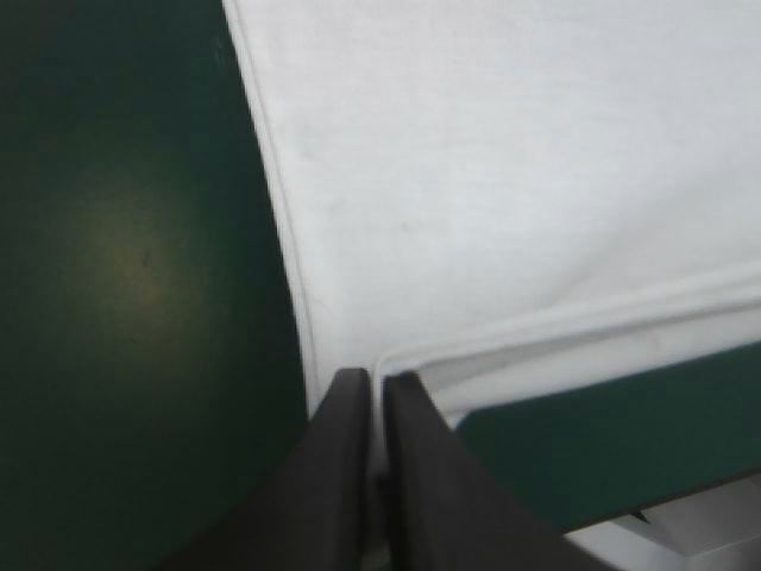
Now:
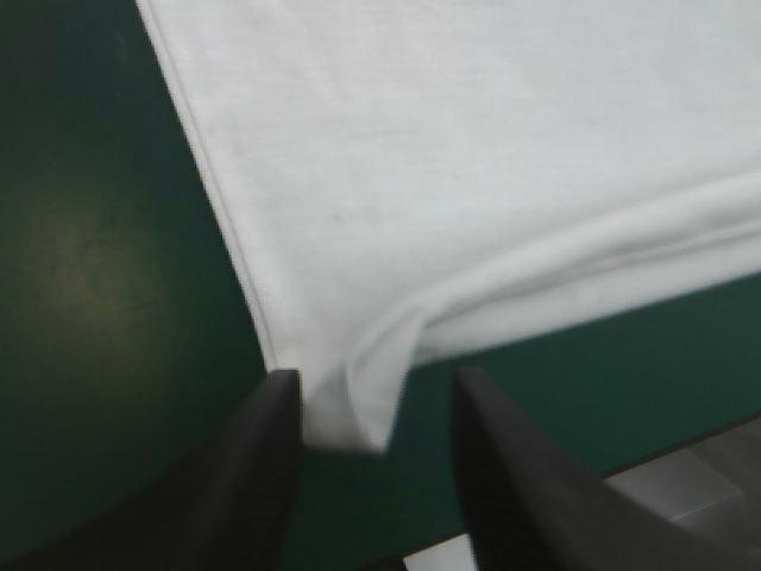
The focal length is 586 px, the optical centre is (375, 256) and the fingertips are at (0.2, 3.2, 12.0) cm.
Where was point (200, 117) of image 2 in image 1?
[272, 116]
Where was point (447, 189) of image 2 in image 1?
[523, 206]
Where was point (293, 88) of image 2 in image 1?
[369, 95]
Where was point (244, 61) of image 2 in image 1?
[323, 66]
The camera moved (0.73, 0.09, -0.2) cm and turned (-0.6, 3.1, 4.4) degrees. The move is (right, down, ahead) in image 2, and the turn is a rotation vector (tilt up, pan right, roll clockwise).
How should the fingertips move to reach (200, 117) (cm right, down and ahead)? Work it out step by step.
Match in image 1: (272, 116)
Lens distortion: small
Without the rotation = (272, 116) rotated by (0.6, -3.1, -4.4) degrees = (228, 118)
Shift in x = 228 - 200 = 28 px
Pixels from centre = 228 - 375 = -147 px
Depth = (focal length × move right - pixels from centre × move ahead) / shift = (586 × 0.73 - (-147) × (-0.2)) / 28 = (427.78 - 29.4) / 28 = 398.38 / 28 = 14.2 cm
Right of the camera = (x - centre x) × depth / focal length = (200 - 375) × 14.2 / 586 = -4.2 cm
Down from the camera = (y - centre y) × depth / focal length = (117 - 256) × 14.2 / 586 = -3.4 cm
Offset = (right, down, depth) - fingertips = (-4.2, -3.4, 14.2) - (0.2, 3.2, 12.0) = (-4.4, -6.6, 2.2) cm
Between the fingers? no
